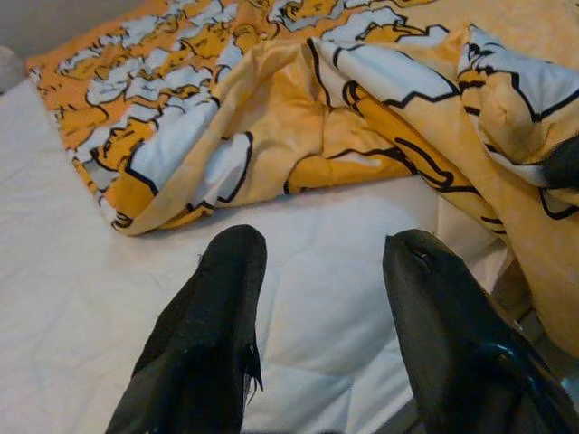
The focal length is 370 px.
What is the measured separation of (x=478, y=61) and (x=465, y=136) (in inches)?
2.69

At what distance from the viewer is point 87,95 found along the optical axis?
769 millimetres

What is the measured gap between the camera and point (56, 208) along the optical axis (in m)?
0.53

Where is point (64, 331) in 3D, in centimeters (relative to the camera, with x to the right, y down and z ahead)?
(-23.0, 11.5, 37.0)

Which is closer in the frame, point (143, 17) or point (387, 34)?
point (387, 34)

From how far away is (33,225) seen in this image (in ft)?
1.70

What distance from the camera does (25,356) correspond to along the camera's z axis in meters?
0.36

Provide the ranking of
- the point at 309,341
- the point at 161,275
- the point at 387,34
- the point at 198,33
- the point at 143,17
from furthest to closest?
the point at 143,17 → the point at 198,33 → the point at 387,34 → the point at 161,275 → the point at 309,341

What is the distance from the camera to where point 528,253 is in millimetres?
334

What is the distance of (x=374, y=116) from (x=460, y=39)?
0.472ft

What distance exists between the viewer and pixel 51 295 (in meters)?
0.41

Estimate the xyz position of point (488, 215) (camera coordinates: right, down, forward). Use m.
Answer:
(0.185, -0.002, 0.347)

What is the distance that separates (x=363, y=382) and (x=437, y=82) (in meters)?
0.28

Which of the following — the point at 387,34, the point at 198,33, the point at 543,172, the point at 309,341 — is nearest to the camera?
the point at 543,172

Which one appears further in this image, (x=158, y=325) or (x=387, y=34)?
(x=387, y=34)

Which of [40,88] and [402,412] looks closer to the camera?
[402,412]

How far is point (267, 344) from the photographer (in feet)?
1.06

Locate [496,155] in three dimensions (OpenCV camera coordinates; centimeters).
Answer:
(15.8, -4.9, 28.5)

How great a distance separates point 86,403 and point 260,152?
278 millimetres

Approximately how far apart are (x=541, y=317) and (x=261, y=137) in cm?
36.3

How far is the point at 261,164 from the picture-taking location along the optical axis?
1.248ft

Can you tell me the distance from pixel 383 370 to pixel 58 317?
1.098ft

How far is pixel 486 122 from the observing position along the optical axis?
0.902 ft
